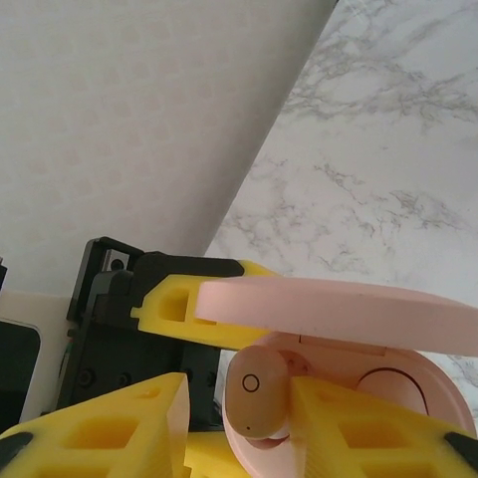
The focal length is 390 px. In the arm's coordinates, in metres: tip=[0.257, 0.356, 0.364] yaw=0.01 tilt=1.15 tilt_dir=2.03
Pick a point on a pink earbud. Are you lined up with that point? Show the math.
Pink earbud: pixel (255, 390)
Going straight down, the gripper lands at: (238, 391)
Gap right in the picture ≈ 0.009 m
Gap up in the picture ≈ -0.001 m
Picture right, in the arm's axes = (cos(yaw), sin(yaw)) = (cos(0.01), sin(0.01)) = (1.000, 0.010)
Picture up, in the arm's axes = (-sin(yaw), cos(yaw)) = (-0.010, 1.000)
Move = gap right × picture right + gap up × picture up = 0.009 × (1.000, 0.010) + (-0.001) × (-0.010, 1.000) = (0.009, -0.001) m
Goal = tip + move = (0.257, 0.356) + (0.009, -0.001) = (0.266, 0.355) m
Length of the move = √(0.009² + (-0.001)²) = 0.009 m
Lined up (within 0.02 m)? 0.009 < 0.02, so yes
